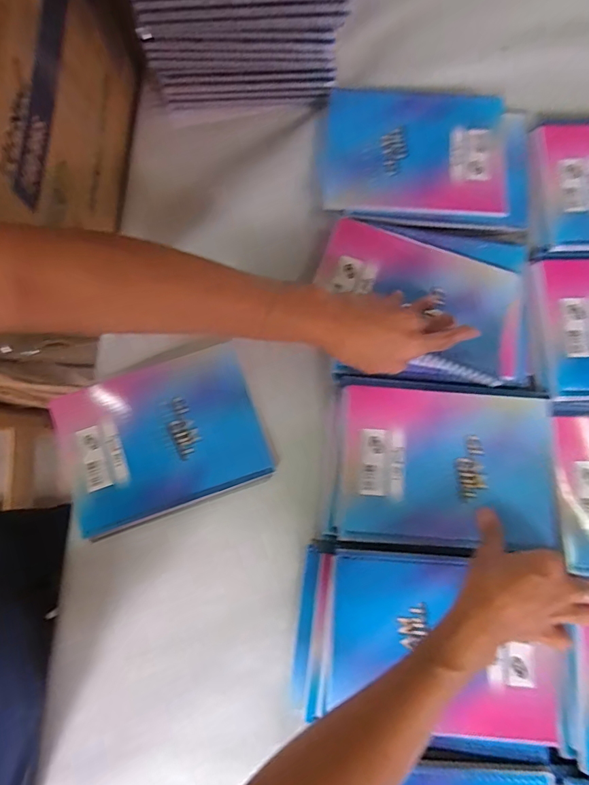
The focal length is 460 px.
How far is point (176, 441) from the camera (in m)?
0.45
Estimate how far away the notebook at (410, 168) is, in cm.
51.3
